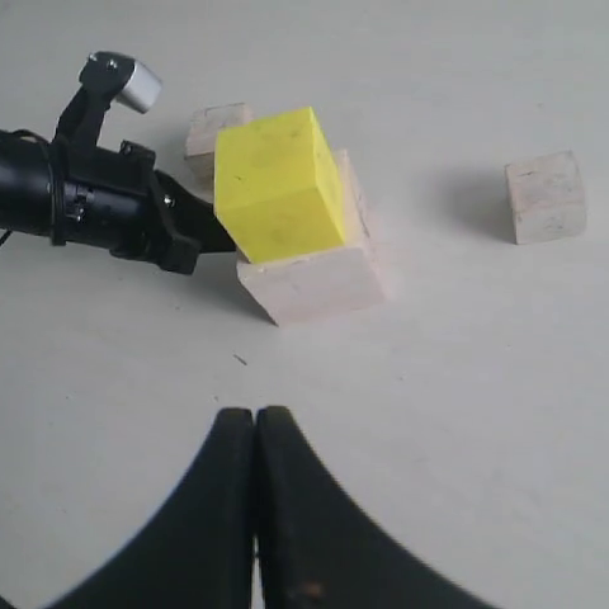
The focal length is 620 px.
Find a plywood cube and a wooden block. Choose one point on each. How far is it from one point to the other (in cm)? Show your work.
Plywood cube: pixel (211, 119), depth: about 52.1 cm
Wooden block: pixel (546, 190), depth: about 38.4 cm
Difference in the image plane: about 22.6 cm
Depth difference = 52.1 - 38.4 = 13.7 cm
Distance = sqrt(difference in the image plane^2 + depth difference^2) = sqrt(22.6^2 + 13.7^2) = 26.4 cm
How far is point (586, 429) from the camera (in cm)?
35.1
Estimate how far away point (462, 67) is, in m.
0.509
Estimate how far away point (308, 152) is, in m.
0.343
